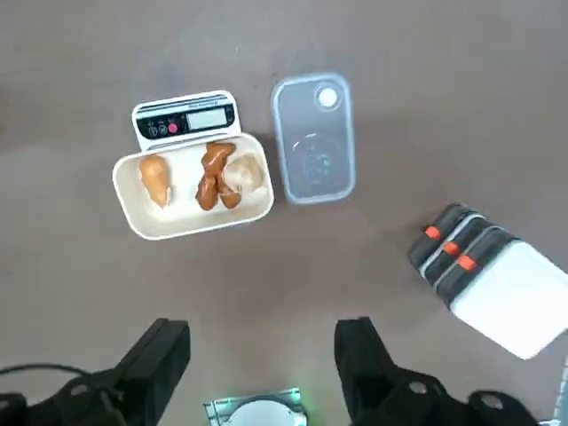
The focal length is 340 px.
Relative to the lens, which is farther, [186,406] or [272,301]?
[186,406]

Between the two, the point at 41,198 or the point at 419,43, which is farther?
the point at 41,198

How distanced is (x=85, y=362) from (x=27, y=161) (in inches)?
15.32

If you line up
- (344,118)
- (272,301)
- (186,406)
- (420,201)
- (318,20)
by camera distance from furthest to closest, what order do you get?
1. (186,406)
2. (272,301)
3. (420,201)
4. (344,118)
5. (318,20)

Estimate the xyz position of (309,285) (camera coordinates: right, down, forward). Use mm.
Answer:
(41, 124, 619)

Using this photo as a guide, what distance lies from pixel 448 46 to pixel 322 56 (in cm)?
18.2

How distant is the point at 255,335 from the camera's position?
65.2 centimetres

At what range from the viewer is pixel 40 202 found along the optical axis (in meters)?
0.535

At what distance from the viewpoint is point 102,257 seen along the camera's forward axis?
1.889 feet

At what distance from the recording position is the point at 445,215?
57.6 centimetres

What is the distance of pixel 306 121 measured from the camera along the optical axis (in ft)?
1.686

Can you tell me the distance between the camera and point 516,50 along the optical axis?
19.46 inches

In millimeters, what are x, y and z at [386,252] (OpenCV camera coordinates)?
(175, 63, 603)

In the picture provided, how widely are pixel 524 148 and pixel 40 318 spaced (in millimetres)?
880

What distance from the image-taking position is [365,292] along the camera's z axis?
631 mm

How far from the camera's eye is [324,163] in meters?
0.539

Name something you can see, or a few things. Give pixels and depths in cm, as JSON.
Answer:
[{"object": "translucent grey plate", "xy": [313, 142], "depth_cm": 52.6}, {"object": "small dark scale", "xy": [185, 117], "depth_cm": 48.7}]

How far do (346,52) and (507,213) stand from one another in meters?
0.388
